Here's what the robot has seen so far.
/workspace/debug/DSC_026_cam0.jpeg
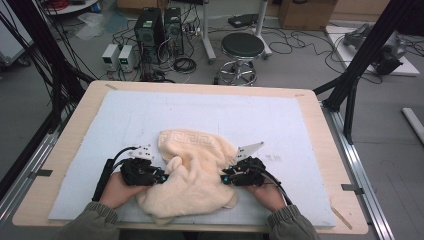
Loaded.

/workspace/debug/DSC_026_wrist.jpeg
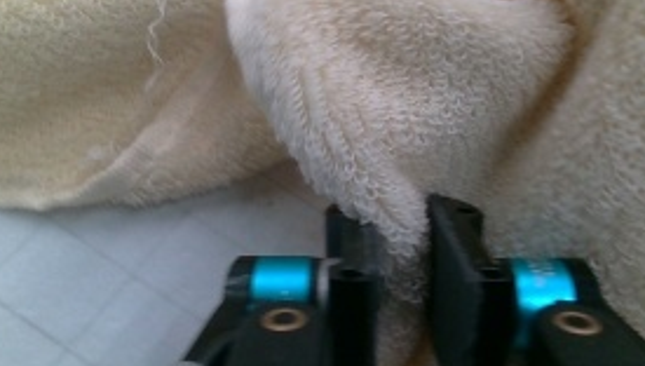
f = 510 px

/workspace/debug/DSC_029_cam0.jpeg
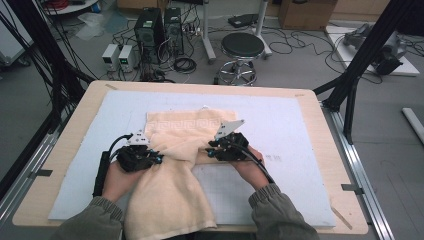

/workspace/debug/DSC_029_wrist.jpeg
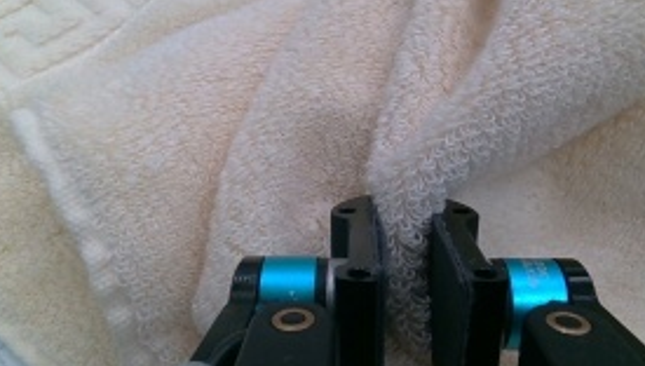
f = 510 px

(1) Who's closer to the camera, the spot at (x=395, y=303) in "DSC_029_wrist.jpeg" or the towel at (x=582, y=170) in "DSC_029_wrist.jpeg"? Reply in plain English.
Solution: It's the spot at (x=395, y=303) in "DSC_029_wrist.jpeg".
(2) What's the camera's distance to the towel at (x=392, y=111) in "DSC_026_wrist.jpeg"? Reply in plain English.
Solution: 3.7 inches.
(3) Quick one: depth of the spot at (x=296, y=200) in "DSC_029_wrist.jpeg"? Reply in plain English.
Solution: The depth is 4.8 inches.
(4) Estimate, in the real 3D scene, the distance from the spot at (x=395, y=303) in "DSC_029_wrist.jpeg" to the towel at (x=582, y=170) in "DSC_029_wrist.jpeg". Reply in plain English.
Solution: It comes to 2.7 inches.
